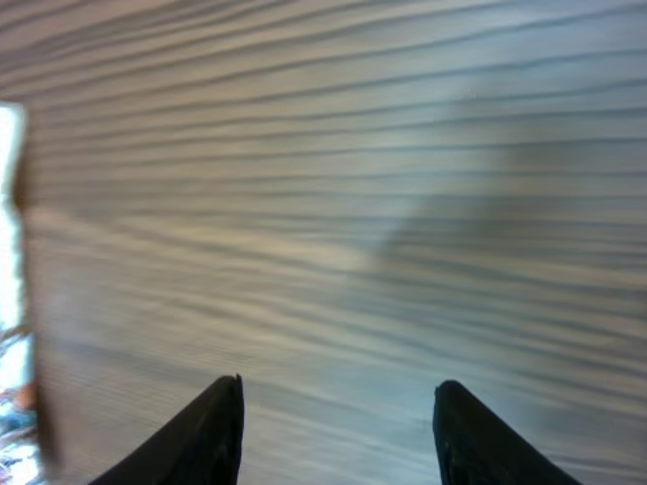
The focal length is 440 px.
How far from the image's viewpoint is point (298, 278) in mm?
183

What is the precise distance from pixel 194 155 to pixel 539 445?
0.18 meters

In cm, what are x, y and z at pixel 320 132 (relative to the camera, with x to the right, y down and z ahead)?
(-0.1, -4.2, 16.6)

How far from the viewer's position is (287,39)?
0.531 ft

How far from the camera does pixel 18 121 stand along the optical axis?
0.21m

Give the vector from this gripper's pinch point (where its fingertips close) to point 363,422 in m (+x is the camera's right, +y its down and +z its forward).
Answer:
(0.013, 0.043, 0.093)

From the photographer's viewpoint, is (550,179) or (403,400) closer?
(550,179)

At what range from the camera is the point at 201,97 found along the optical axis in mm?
181

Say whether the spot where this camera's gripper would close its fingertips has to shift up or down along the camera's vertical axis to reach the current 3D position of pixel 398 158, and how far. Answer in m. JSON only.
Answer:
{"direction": "up", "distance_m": 0.065}

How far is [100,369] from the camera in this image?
0.24 m

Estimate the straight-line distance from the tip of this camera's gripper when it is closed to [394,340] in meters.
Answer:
0.08

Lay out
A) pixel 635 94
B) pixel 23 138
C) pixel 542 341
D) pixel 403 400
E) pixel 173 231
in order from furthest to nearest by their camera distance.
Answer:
1. pixel 23 138
2. pixel 173 231
3. pixel 403 400
4. pixel 542 341
5. pixel 635 94

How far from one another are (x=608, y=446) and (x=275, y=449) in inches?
5.51

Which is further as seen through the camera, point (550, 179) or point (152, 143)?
point (152, 143)

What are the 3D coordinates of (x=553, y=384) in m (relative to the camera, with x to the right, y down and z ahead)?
(0.084, 0.052, 0.155)

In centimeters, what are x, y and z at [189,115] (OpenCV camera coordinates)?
(-5.6, -5.3, 18.5)

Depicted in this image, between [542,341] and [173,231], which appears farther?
[173,231]

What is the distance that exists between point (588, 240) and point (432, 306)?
58mm

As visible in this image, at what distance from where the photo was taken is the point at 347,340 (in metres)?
0.18

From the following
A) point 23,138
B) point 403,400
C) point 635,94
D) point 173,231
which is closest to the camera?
point 635,94

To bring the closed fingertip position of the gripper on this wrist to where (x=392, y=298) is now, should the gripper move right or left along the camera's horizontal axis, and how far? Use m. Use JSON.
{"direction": "right", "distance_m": 0.023}

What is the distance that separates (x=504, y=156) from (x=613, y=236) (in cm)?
4.3

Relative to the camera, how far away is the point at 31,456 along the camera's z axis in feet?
0.83

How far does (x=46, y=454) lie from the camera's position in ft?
0.91

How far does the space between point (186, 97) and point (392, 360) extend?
13.7 centimetres

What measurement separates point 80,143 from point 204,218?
7.4cm

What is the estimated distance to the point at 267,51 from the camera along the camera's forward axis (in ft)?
0.54
